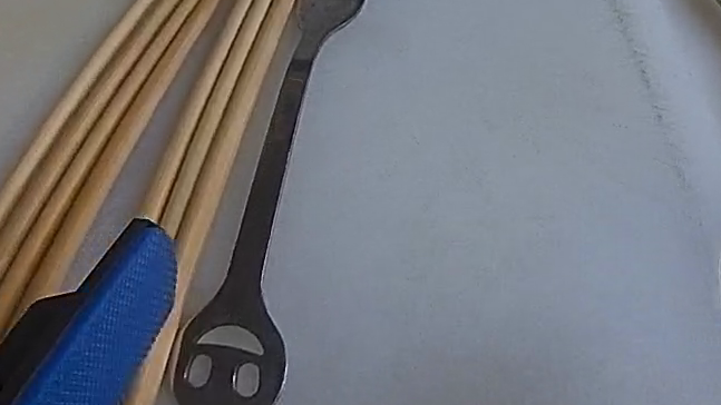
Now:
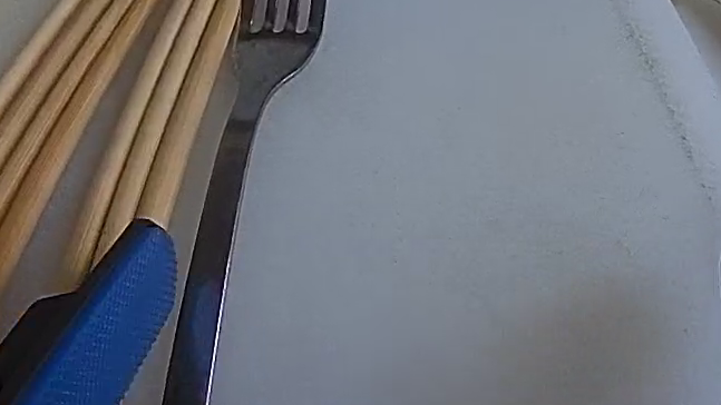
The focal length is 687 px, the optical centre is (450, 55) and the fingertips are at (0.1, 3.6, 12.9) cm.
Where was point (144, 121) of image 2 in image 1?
[222, 72]
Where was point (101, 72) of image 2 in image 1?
[191, 30]
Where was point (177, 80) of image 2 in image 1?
[250, 39]
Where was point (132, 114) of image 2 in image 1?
[212, 66]
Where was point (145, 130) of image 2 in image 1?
[223, 79]
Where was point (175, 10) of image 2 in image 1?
out of view
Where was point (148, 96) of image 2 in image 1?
[226, 52]
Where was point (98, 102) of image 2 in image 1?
[187, 55]
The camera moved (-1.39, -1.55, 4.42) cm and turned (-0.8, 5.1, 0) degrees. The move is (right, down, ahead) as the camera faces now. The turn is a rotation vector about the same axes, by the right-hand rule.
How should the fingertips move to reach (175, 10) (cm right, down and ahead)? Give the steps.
Same point in image 1: out of view, so can't triangulate
Depth ~ 16.2 cm
Right of the camera ~ -6.9 cm
Down from the camera ~ -1.1 cm
Offset = (right, down, depth) - fingertips = (-6.9, -1.1, 16.2) - (0.1, 3.6, 12.9) = (-7.0, -4.7, 3.3) cm
Would closing now pinch that exact spot? no
